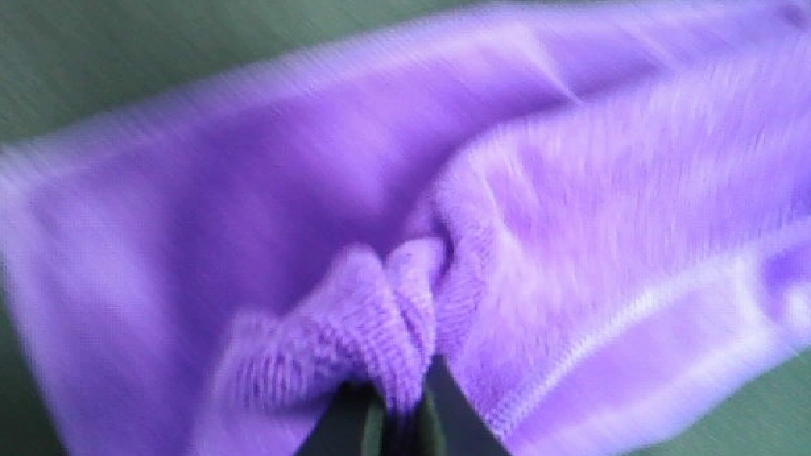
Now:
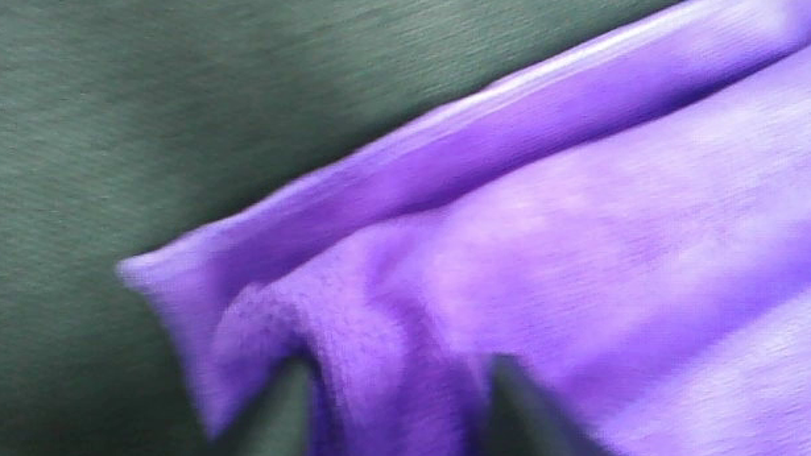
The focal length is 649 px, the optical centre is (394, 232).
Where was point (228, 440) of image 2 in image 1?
on the gripper
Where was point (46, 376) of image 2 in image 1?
out of view
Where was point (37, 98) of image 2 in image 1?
out of view
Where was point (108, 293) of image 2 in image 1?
out of view
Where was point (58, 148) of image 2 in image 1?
out of view
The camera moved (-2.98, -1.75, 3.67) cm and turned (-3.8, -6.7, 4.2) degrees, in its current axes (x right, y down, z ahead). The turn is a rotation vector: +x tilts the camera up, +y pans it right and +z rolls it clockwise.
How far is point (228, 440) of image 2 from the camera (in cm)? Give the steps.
Match in image 1: it moves with the camera, so can't triangulate
Estimated depth ≈ 8.7 cm
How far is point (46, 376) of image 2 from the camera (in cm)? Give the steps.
Match in image 1: out of view, so can't triangulate
Estimated depth ≈ 14.2 cm
